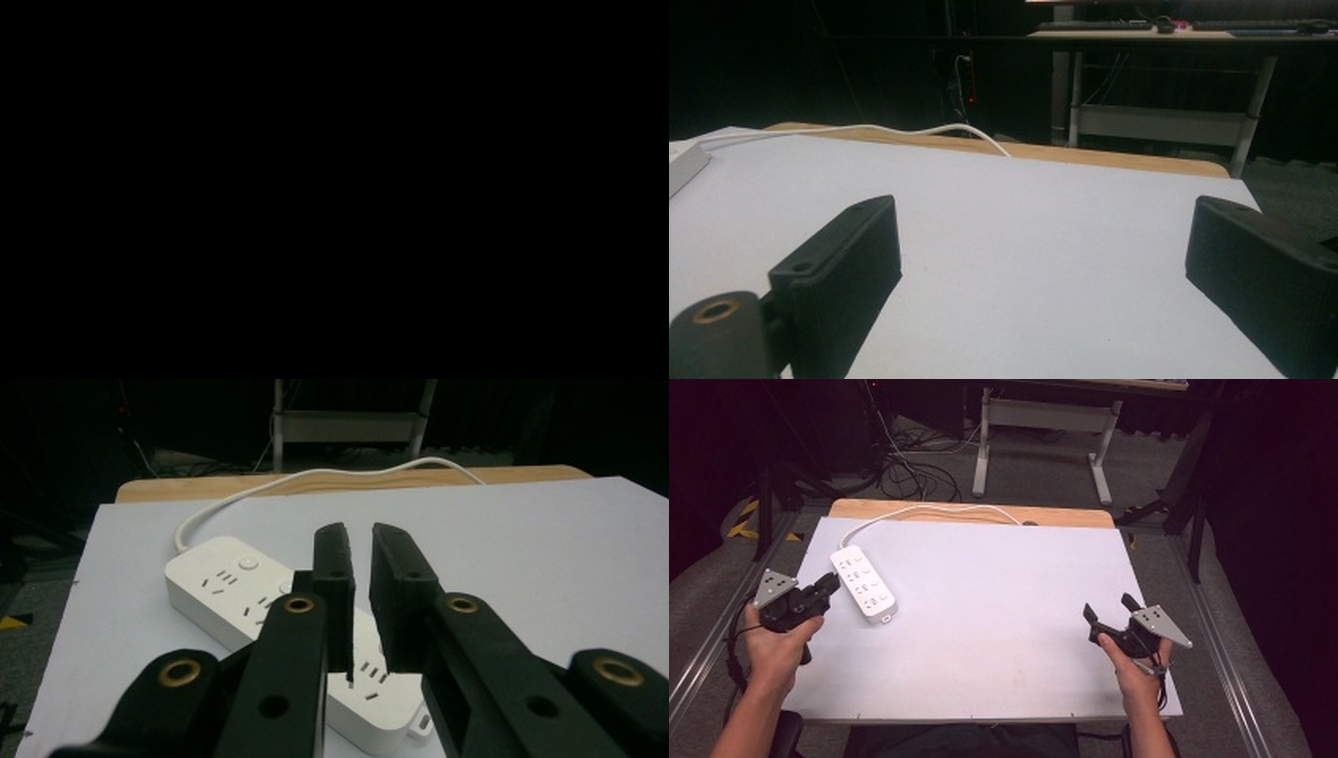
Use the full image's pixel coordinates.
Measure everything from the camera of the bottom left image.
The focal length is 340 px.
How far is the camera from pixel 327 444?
2.145 meters

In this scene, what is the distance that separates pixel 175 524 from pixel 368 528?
208 millimetres

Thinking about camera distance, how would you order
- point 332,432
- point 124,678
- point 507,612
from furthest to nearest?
point 332,432
point 507,612
point 124,678

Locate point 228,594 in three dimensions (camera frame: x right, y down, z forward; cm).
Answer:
(-7.5, 1.8, 24.1)

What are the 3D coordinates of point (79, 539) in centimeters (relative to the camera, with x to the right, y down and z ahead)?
(-90.3, -10.4, 120.2)

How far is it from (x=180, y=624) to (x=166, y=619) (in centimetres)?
1.2

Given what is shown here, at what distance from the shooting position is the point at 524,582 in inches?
13.51

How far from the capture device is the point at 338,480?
1.666ft

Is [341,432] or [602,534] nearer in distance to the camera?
[602,534]

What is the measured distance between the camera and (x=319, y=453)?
2168mm

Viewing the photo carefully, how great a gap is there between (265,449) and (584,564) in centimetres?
178.9

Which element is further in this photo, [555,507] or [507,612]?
[555,507]

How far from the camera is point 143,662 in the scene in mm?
227

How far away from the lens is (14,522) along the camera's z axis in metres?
1.072

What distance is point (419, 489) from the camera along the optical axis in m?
0.489

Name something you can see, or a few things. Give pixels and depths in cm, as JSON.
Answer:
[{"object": "power strip", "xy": [229, 588], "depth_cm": 24.5}]

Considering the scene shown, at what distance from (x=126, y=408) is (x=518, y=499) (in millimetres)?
1888

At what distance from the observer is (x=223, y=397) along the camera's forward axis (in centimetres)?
171.1
